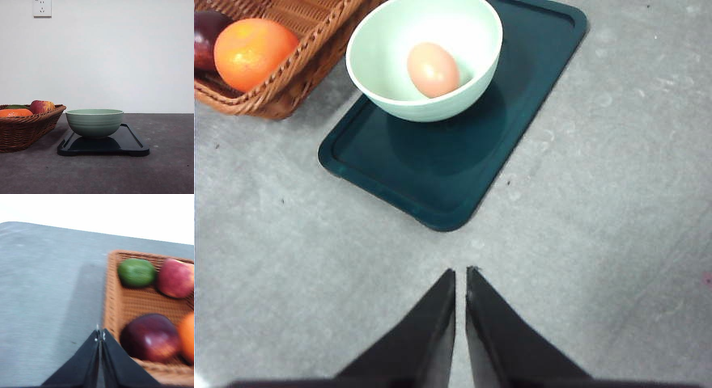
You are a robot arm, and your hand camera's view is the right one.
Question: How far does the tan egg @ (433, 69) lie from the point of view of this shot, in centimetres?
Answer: 31.5 centimetres

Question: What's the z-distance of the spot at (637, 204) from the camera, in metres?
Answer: 0.285 metres

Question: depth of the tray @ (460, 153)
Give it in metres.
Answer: 0.324 metres

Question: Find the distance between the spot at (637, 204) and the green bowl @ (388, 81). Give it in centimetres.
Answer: 23.6 centimetres

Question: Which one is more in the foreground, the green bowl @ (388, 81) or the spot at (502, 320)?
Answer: the spot at (502, 320)

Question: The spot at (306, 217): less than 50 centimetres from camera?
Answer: yep

